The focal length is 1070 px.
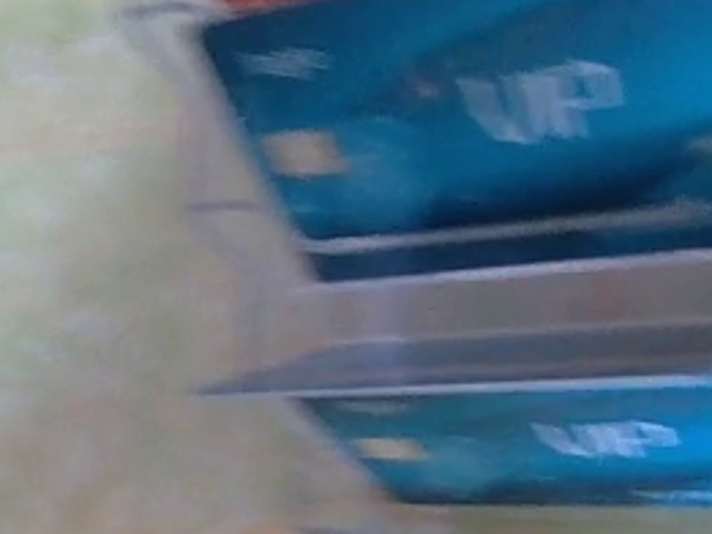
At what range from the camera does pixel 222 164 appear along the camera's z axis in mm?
286

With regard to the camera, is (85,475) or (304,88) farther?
(85,475)

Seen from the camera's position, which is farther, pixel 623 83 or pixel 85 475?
pixel 85 475

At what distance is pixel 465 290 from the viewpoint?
233 mm

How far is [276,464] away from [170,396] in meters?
0.038

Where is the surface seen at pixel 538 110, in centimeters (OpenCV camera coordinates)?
(2.8, -2.3, 16.1)

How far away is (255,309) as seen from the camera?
0.870 ft

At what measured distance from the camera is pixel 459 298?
23.3cm

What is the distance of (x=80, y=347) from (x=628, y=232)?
17.0cm

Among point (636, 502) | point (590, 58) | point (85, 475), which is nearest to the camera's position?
point (590, 58)

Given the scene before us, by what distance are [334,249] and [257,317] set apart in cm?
7.7

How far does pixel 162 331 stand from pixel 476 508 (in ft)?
0.329

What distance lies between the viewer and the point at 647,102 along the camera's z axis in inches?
6.06

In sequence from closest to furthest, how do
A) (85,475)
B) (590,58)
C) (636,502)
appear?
(590,58), (636,502), (85,475)

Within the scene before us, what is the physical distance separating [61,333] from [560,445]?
0.522 feet

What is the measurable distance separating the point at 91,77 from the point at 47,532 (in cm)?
13.4

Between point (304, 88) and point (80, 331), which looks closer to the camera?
point (304, 88)

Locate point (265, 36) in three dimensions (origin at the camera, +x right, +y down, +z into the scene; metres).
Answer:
(-0.014, -0.035, 0.168)

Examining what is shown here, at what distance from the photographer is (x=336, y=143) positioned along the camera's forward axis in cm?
17.7

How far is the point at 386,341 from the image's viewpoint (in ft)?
0.794

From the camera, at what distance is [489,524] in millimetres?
217

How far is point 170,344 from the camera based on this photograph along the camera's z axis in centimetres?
27.4

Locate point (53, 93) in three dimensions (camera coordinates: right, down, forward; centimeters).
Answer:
(-9.1, -5.2, 32.8)
